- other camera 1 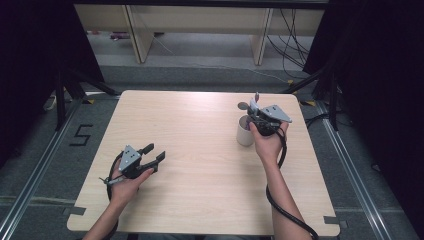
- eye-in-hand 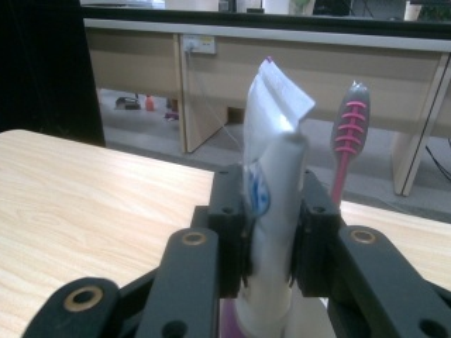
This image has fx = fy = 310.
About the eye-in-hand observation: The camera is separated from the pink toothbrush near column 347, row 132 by 11.6 centimetres.
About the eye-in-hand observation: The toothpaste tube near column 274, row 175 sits 7.1 centimetres from the camera.
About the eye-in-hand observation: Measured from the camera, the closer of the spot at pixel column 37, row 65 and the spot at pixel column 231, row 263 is the spot at pixel column 231, row 263.
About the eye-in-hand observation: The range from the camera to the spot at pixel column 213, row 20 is 100.5 centimetres.
